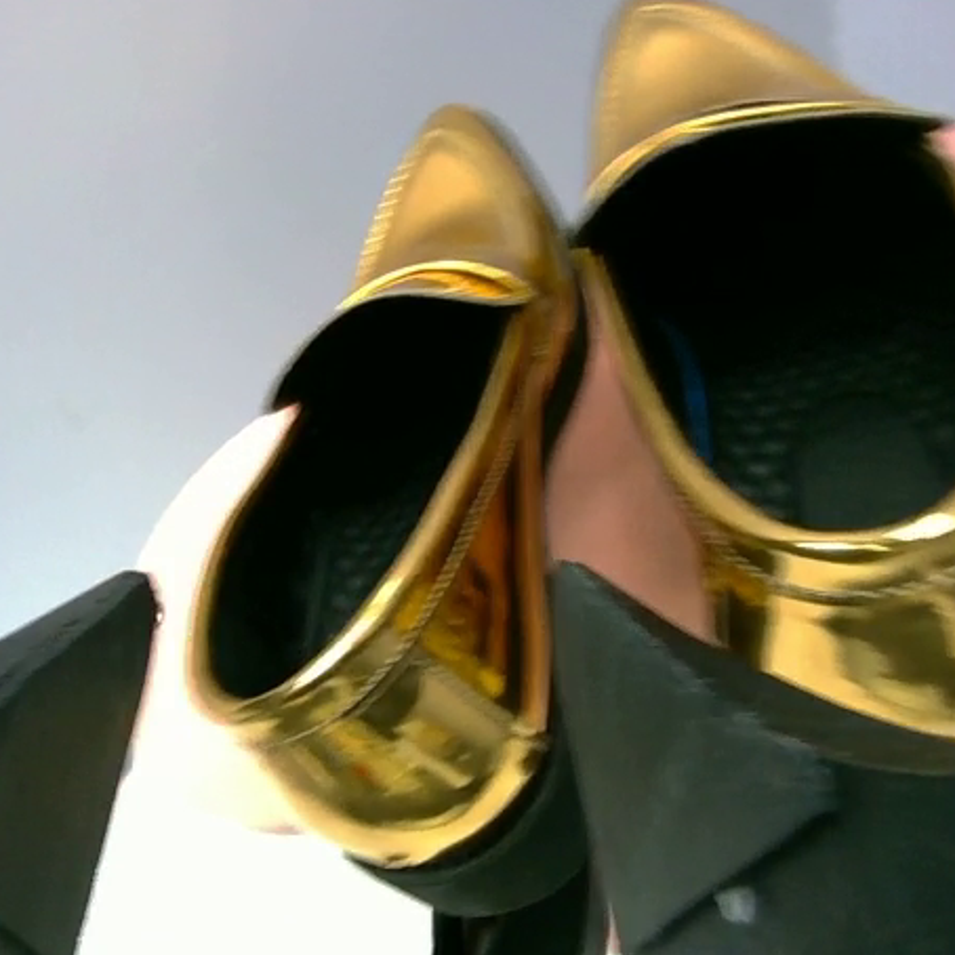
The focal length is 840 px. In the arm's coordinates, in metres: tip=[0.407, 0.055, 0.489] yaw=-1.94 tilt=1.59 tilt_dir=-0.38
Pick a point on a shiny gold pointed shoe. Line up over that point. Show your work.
Shiny gold pointed shoe: at (823, 327)
Where the gripper would land: (391, 622)
Error right in the image ≈ 0.096 m
Error up in the image ≈ 0.076 m
Image right, in the arm's axes = (cos(yaw), sin(yaw)) = (cos(-1.94), sin(-1.94)) = (-0.361, -0.933)
Image up, in the arm's axes = (-sin(yaw), cos(yaw)) = (0.933, -0.361)
Move = error right * image right + error up * image up = 0.096 * (-0.361, -0.933) + 0.076 * (0.933, -0.361) = (0.036, -0.117) m
New position = tip + move = (0.407, 0.055) + (0.036, -0.117) = (0.443, -0.062) m
Length of the move = sqrt(0.036^2 + (-0.117)^2) = 0.122 m
Lined up before moving (within 0.02 m)? 0.122 >= 0.02, so no
